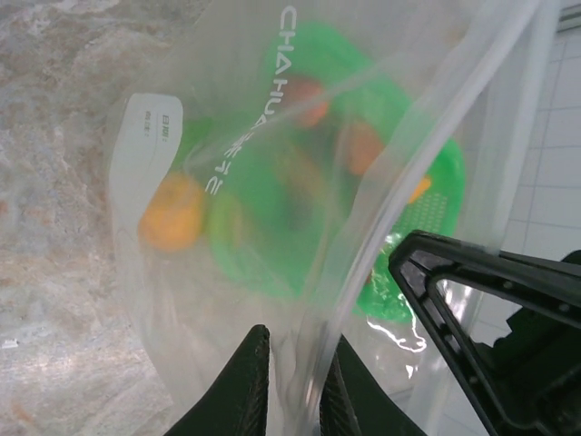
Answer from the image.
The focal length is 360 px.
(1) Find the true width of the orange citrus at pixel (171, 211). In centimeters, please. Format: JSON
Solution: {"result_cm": 5.4}
